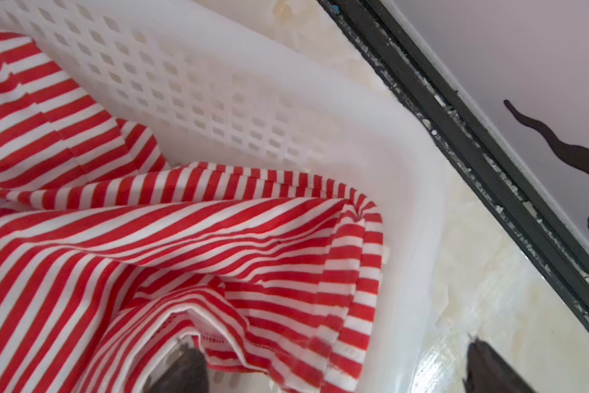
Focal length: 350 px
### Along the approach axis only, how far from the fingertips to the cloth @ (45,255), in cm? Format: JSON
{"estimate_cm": 6.4}

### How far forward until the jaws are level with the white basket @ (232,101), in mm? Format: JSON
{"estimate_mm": 91}

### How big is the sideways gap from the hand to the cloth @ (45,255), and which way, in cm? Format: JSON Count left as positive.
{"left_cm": 13.0}

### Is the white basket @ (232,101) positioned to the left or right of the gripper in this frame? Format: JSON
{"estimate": "left"}

